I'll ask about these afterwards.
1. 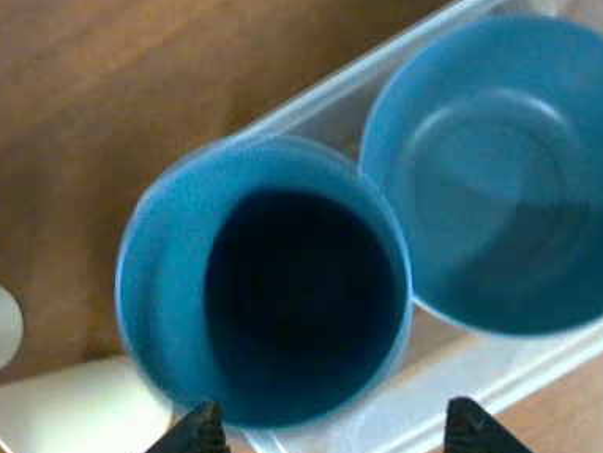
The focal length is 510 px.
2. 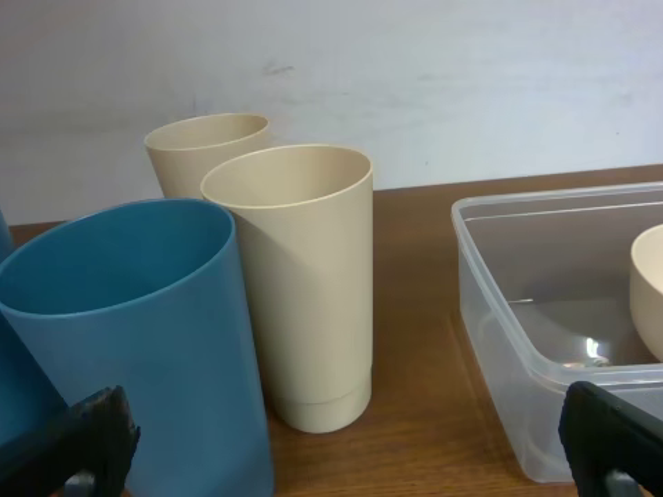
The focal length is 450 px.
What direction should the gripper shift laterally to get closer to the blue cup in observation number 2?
left
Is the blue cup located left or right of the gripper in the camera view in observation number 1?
right
